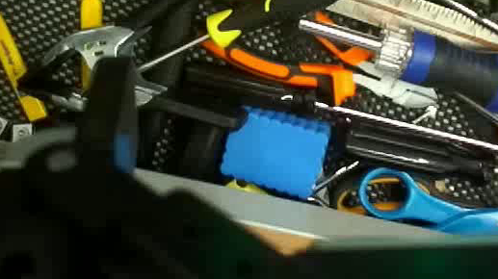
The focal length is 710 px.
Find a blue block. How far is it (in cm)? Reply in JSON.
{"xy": [278, 145], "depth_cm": 47.0}
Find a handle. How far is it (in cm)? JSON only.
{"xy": [475, 73], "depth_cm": 45.0}
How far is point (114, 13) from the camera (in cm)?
46.9
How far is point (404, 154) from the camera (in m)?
0.49
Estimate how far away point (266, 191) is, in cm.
48.3
